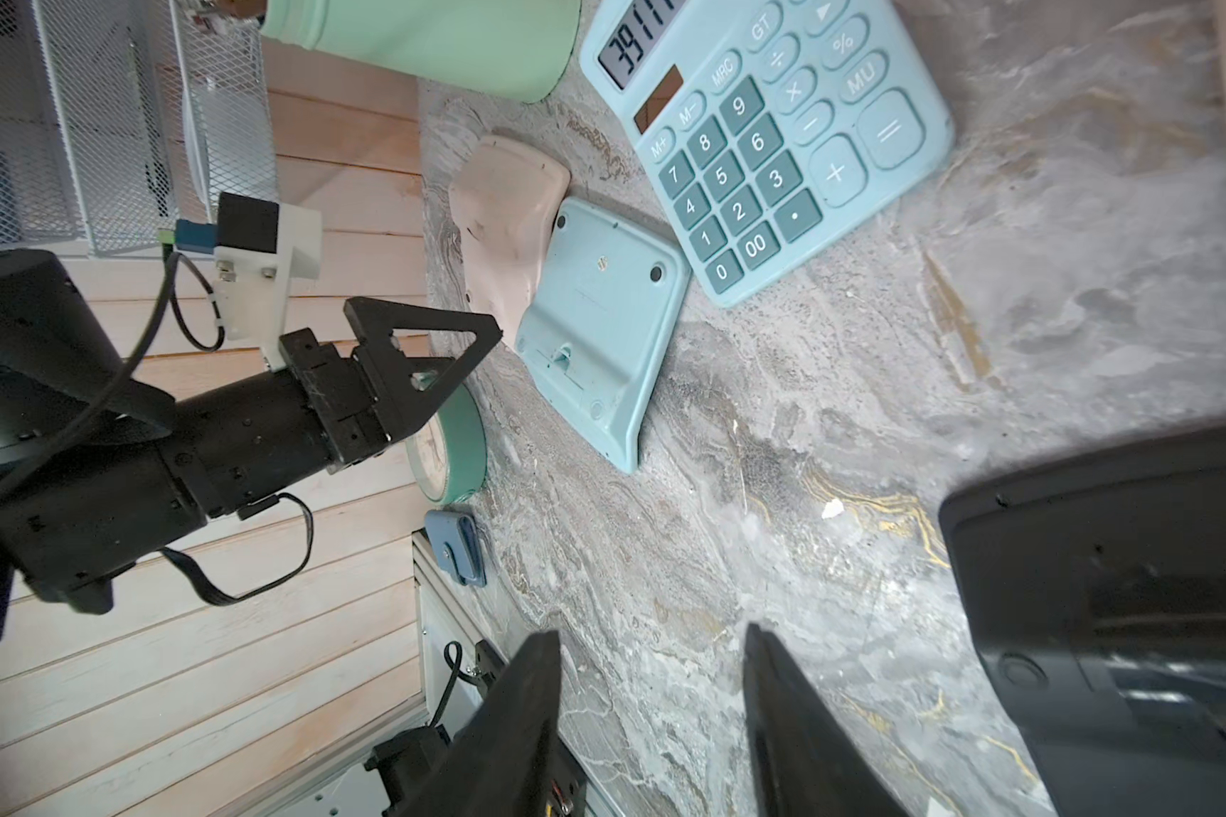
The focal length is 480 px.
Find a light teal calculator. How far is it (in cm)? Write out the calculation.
Location: (756, 68)
Endpoints: (640, 156), (896, 14)
Size in the image = √((896 − 640)² + (156 − 14)²) = 293 px
Actual size ≈ 12.4 cm
Depth = focal length × actual size / size in the image = 480 × 12.4 / 293 = 20.3 cm
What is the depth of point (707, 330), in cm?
27.1
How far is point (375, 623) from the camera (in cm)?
68.6
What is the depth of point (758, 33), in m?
0.194
